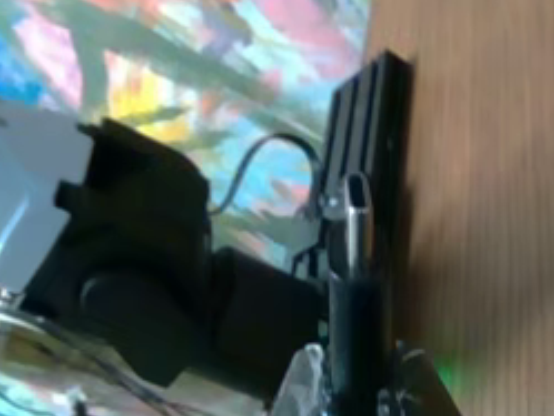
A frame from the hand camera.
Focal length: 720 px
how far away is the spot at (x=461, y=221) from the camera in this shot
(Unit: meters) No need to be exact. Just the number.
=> 0.35
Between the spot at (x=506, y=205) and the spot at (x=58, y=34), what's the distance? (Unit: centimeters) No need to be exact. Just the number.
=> 90
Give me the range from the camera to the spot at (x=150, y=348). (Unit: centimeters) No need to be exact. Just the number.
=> 31
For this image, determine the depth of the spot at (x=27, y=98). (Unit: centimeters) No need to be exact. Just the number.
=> 122
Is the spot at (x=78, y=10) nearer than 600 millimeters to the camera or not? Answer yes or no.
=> No.
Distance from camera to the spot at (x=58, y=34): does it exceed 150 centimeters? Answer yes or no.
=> No.
